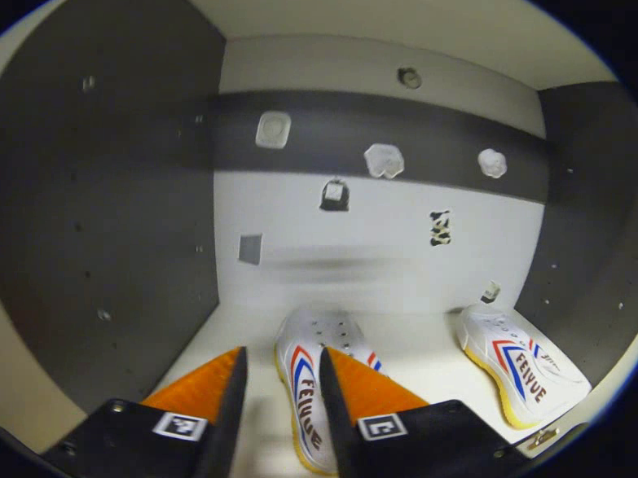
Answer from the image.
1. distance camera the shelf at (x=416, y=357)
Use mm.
Approx. 258 mm
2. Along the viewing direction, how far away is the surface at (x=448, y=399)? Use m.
Approx. 0.183 m
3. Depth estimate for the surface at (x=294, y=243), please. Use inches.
Approx. 11.3 in
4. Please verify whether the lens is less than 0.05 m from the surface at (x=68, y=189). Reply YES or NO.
NO
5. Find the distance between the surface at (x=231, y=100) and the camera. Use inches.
Approx. 9.2 in
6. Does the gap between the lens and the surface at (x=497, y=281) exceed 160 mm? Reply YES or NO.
YES
